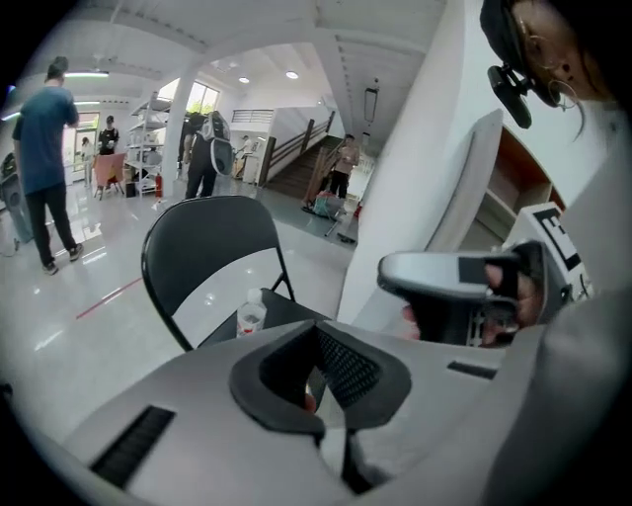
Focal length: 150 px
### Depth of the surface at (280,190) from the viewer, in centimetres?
372.1 centimetres

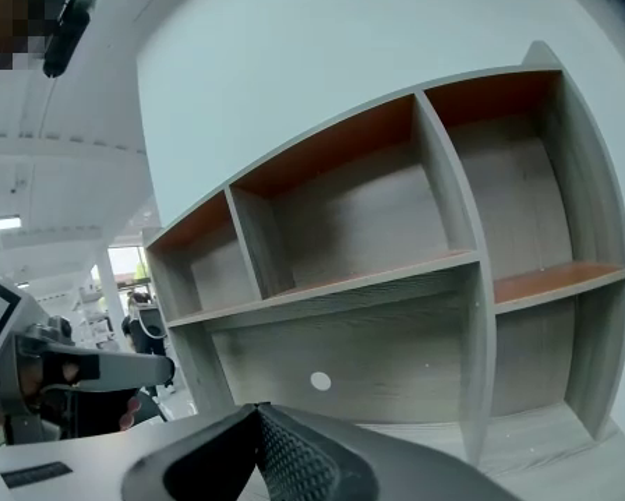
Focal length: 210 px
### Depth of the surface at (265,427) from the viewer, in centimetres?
7.6 centimetres

